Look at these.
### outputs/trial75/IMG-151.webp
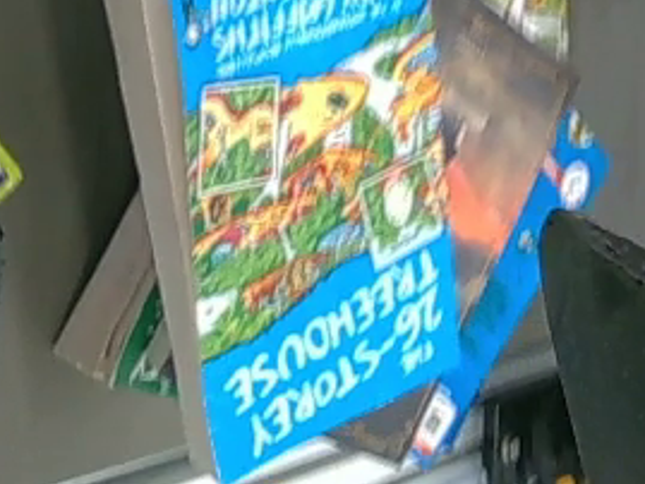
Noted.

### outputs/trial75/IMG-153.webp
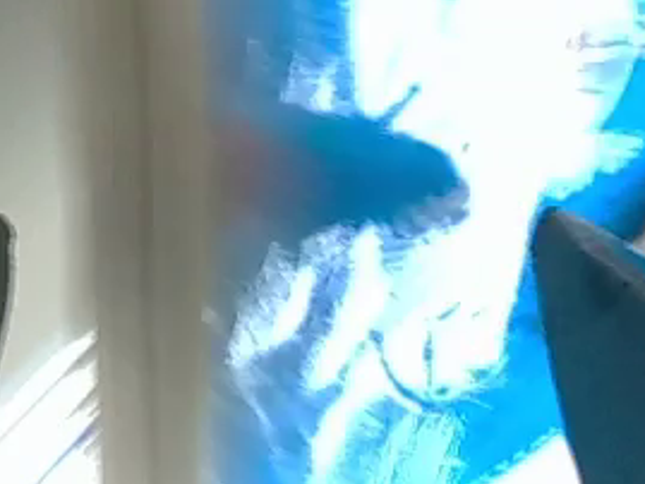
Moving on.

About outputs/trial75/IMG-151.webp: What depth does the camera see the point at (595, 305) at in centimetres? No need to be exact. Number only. 13
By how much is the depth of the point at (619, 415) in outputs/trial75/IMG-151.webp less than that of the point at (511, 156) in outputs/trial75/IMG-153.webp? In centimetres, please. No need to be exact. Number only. 3
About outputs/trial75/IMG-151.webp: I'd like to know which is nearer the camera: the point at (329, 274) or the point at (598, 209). point at (329, 274)
